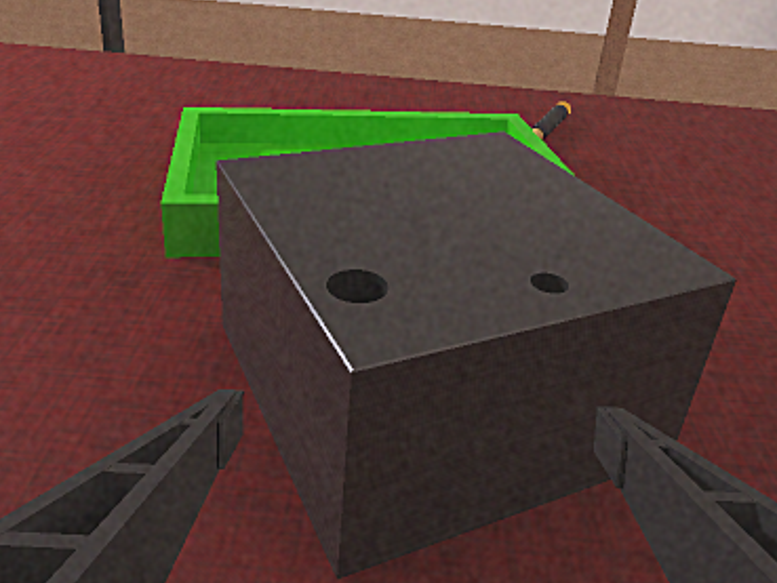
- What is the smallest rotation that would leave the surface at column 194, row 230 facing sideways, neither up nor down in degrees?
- 0 degrees
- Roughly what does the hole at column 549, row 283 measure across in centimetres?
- 1 cm
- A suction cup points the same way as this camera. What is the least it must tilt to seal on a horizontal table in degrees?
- 57 degrees
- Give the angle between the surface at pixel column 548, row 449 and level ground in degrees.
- 90 degrees
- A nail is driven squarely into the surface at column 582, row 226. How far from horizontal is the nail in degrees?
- 90 degrees
